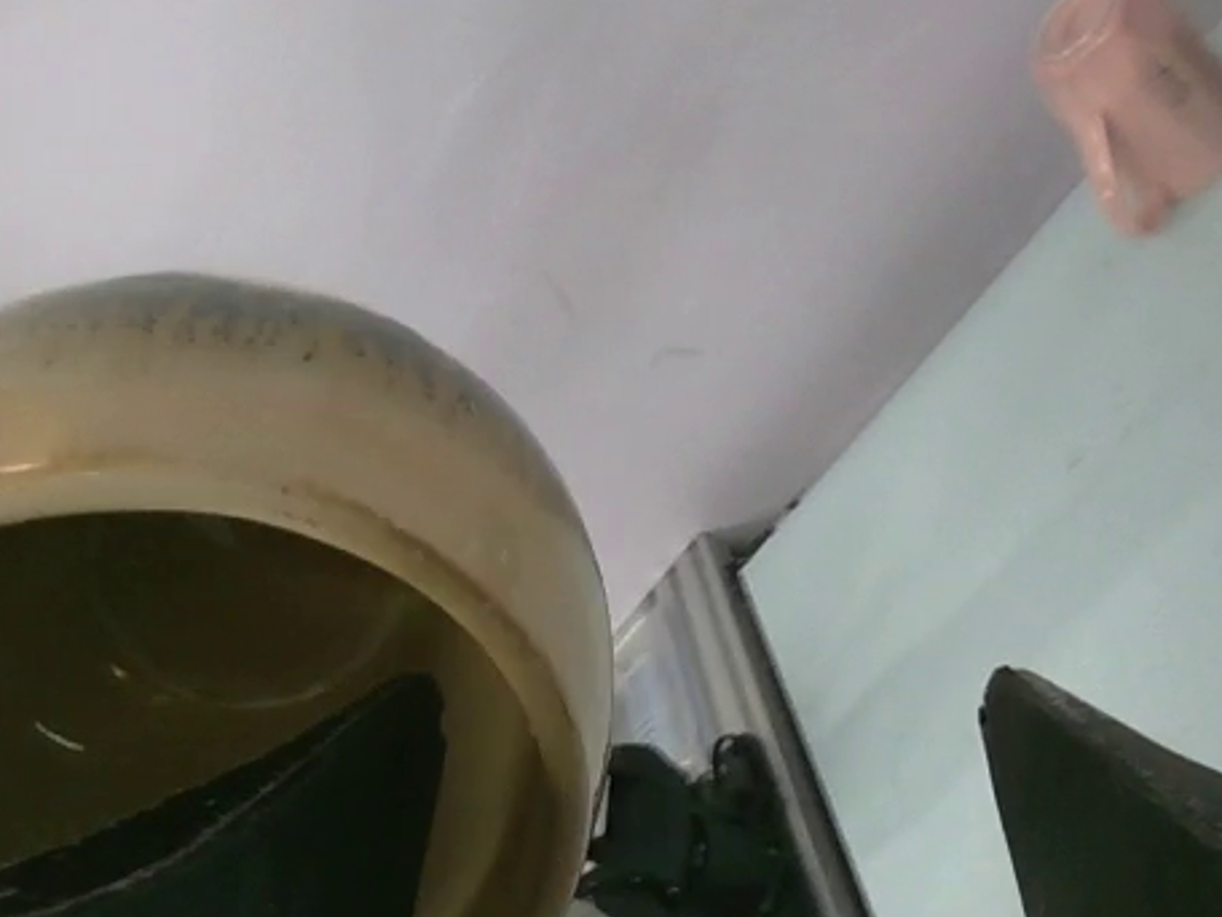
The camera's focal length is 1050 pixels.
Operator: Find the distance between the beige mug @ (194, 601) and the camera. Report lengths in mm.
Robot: Close to 159 millimetres.
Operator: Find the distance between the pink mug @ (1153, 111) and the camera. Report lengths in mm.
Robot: Close to 542 millimetres.
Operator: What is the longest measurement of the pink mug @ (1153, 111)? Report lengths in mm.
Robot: Probably 127 millimetres.
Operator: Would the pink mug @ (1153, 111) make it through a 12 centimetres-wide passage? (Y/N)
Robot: Y
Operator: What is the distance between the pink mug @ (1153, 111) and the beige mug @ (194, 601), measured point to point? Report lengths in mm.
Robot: roughly 547 millimetres
